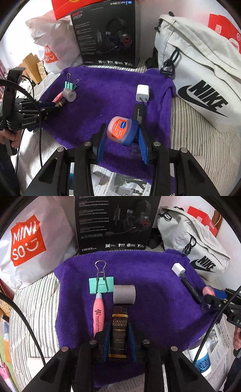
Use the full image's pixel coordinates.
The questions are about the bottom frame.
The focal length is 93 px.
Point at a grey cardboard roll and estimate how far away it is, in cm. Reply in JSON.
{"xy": [124, 294], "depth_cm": 13.1}
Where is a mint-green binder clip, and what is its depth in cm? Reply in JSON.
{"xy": [100, 285], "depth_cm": 15.0}
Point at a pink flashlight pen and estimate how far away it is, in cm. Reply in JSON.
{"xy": [98, 312], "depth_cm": 12.7}
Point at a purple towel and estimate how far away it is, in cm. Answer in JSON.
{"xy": [150, 301], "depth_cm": 15.9}
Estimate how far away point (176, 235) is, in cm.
18.9
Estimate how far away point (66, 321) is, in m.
0.099
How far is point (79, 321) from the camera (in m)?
0.117
